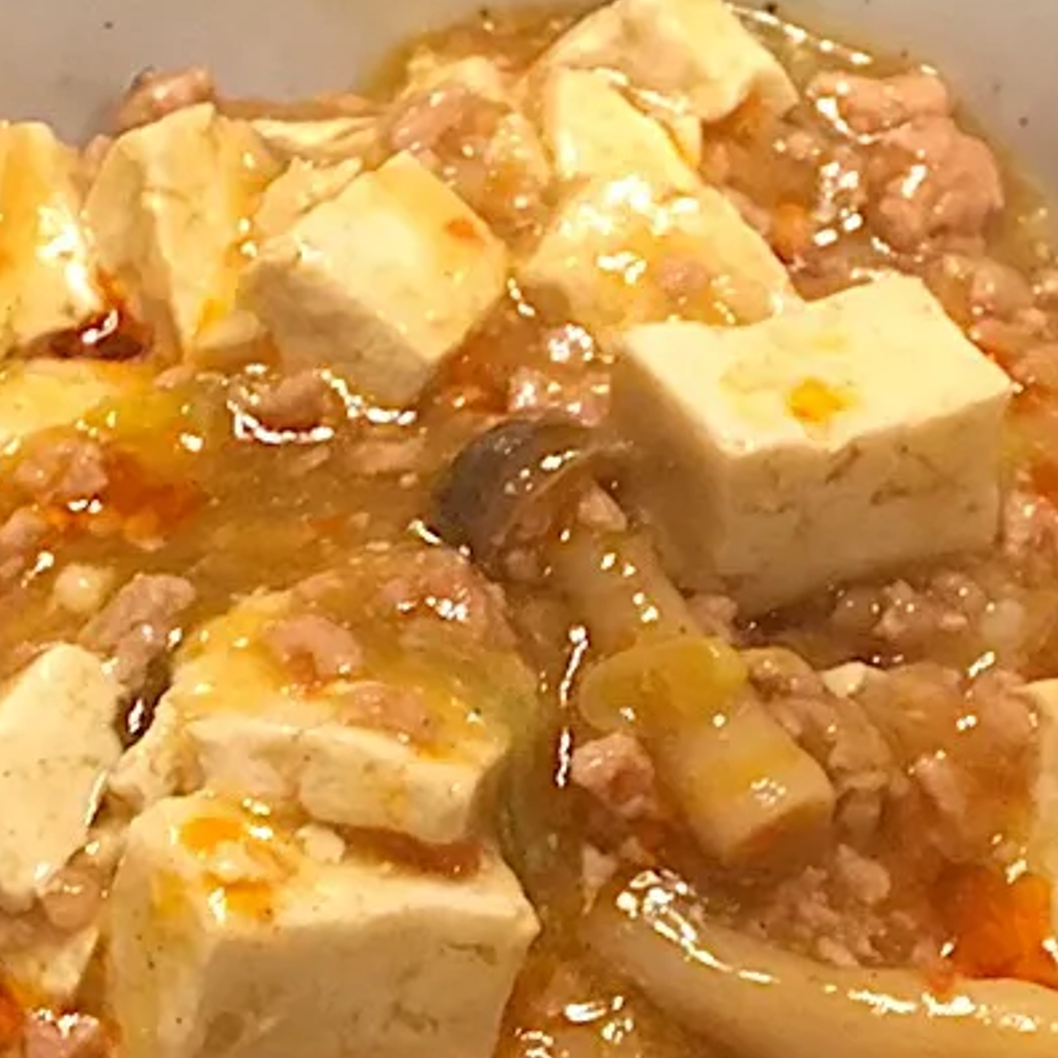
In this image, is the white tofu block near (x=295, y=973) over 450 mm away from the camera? no
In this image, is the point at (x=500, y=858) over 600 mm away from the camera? no
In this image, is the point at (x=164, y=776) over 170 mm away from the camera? yes
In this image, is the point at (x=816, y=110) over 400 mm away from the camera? no
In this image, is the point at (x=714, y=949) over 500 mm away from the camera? no
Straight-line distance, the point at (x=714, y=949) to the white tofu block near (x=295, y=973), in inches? 1.1
